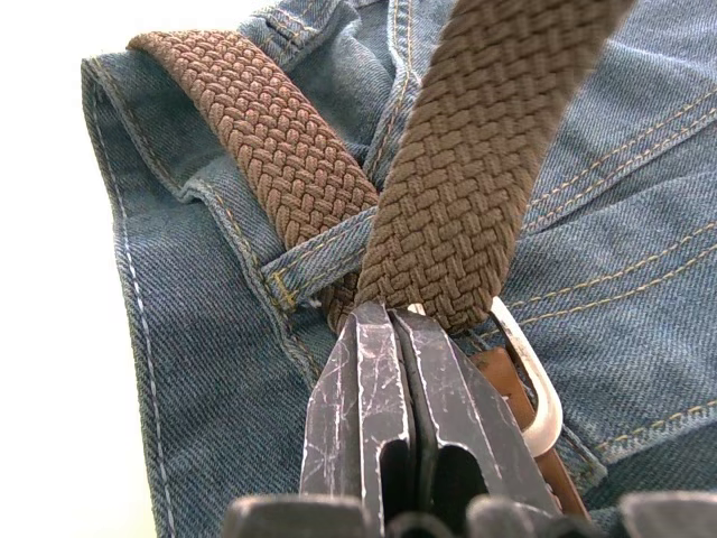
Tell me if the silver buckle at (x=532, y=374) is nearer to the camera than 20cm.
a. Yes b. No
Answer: a.
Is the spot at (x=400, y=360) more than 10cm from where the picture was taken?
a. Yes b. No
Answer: b.
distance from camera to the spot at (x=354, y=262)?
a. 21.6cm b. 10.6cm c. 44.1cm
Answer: b.
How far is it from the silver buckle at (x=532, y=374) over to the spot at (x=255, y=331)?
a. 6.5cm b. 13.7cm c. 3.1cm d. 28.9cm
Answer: a.
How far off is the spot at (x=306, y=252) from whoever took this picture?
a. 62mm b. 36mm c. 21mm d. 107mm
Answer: d.
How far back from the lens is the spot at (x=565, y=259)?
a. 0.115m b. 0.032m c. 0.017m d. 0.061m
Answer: a.
